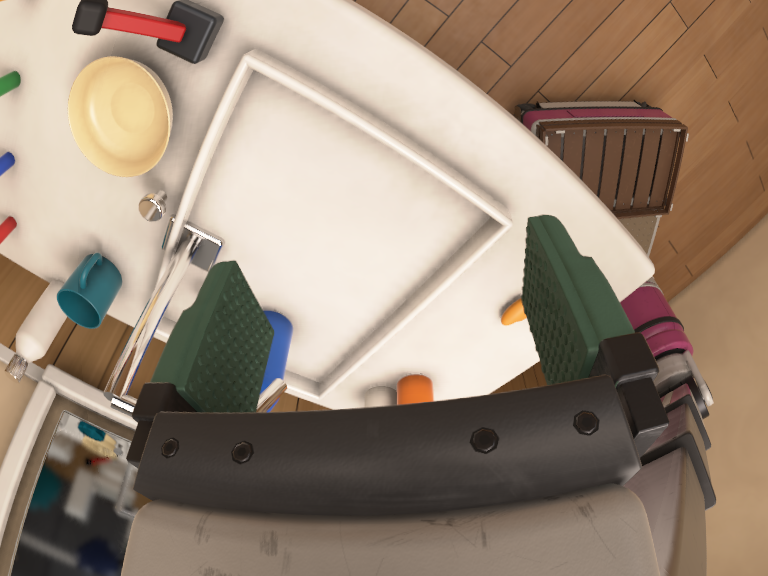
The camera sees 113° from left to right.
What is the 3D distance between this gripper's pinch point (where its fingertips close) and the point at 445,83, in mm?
324

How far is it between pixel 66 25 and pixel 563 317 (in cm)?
56.5

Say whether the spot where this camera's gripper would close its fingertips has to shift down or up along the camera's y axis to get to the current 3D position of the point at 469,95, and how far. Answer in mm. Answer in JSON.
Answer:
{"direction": "up", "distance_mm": 204}

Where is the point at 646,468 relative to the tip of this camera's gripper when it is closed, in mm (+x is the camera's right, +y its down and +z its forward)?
(249, 174, 152)

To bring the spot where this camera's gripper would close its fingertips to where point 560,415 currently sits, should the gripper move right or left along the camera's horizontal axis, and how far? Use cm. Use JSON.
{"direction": "right", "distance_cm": 2.9}

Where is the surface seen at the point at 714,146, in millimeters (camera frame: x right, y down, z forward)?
(1417, -607, 1167)

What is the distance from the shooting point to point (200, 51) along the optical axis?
1.018 ft

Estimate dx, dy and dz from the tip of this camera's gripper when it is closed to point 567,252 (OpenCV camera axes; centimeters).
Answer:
(4.9, -0.7, -3.5)

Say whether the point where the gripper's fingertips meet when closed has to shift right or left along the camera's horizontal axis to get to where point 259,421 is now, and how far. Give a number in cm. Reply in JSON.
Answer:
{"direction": "left", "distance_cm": 2.4}

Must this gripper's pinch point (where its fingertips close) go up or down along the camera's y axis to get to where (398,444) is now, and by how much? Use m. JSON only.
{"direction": "down", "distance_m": 0.028}

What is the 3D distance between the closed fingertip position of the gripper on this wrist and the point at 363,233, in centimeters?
37.9

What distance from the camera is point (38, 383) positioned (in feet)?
1.949

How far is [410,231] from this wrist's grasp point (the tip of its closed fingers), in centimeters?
37.8

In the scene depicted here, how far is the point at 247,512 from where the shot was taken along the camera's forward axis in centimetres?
5.8

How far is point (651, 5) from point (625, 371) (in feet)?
4.952

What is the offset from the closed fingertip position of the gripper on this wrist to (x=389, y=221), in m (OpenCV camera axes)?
(0.007, -0.082, 0.359)

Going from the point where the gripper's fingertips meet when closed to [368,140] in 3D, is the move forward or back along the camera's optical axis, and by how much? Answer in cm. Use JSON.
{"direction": "forward", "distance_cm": 28.3}

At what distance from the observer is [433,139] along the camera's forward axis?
0.413m

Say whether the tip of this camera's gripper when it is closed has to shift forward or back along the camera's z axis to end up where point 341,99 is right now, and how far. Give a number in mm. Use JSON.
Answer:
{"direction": "forward", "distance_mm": 239}

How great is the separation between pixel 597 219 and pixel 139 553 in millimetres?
566
